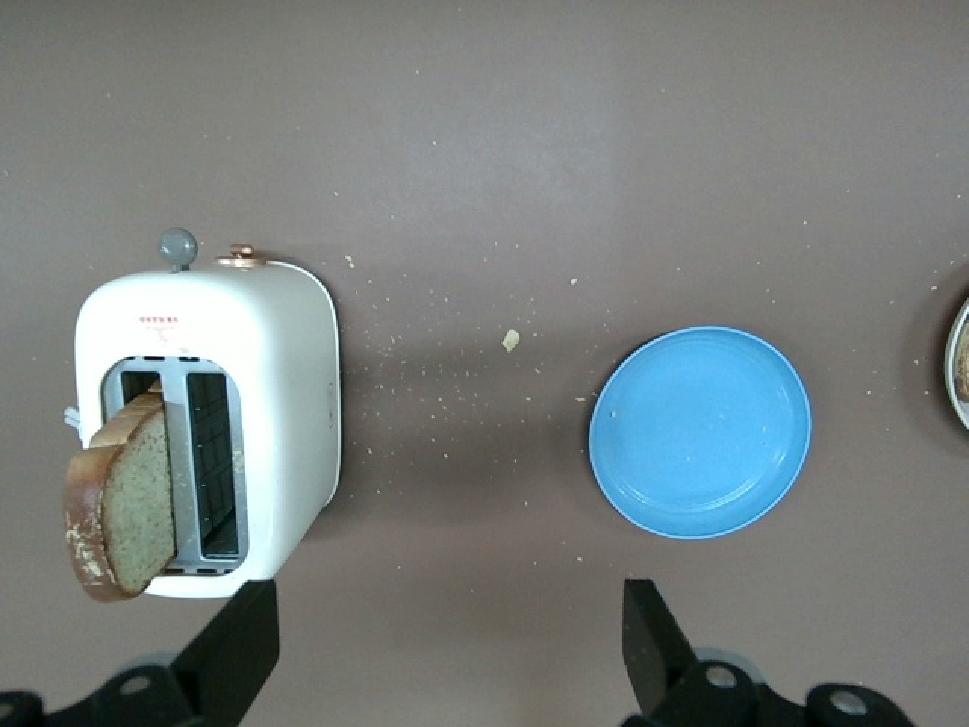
Operator: my fingertips and the toaster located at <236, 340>, less than 17 centimeters apart?
Robot: No
Operator: How much left-right adjustment before the fingers are lined up with the toast slice located at <118, 521>? Use cm.
Robot: 19.7 centimeters to the left
Operator: Tell me how much farther the gripper must advance to line up with the blue plate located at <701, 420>. Use cm.
Robot: 37.3 centimeters
